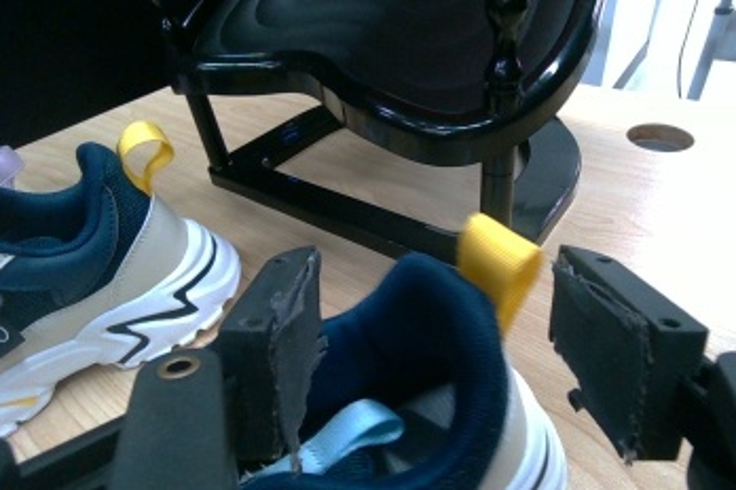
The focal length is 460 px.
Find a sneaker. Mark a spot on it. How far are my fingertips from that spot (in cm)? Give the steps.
Where the fingertips would meet: pixel (432, 279), depth ~ 11.2 cm
Sneaker: pixel (94, 279), depth ~ 21.0 cm
Forward = object depth - fingertip depth = 21.0 - 11.2 = 9.8 cm
Right of the fingertips ~ -14.8 cm
Down from the fingertips ~ 0.6 cm
Total distance = sqrt(forward**2 + right**2 + down**2) = sqrt(9.8**2 + (-14.8)**2 + 0.6**2) = 17.8 cm
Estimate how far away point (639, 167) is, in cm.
34.4
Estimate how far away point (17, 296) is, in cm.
19.6
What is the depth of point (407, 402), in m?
0.17
